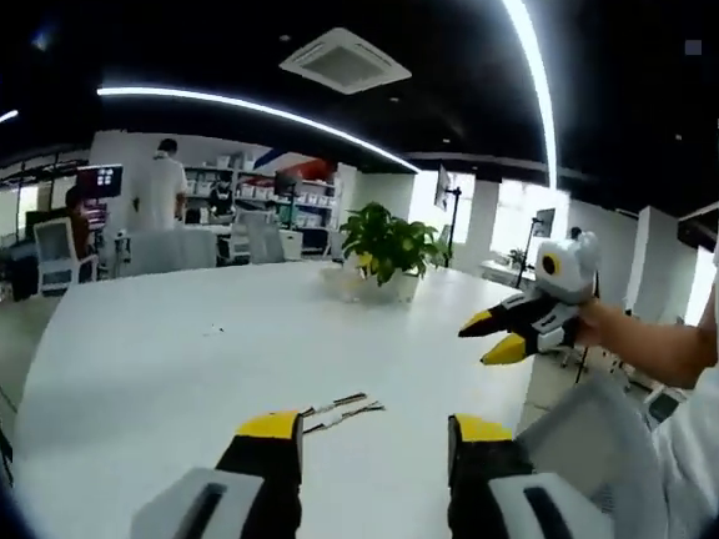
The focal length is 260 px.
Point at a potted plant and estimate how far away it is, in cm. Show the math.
Location: (391, 248)
Endpoints: (347, 221), (425, 270)
Apparent size = √((425 - 347)² + (270 - 221)²) = 92 px
Physical size ≈ 32.7 cm
Distance from the camera = focal length · physical size / apparent size = 260 · 32.7 / 92 = 92.4 cm
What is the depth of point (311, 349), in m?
0.529
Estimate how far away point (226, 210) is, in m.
3.774
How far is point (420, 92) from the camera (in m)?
2.670
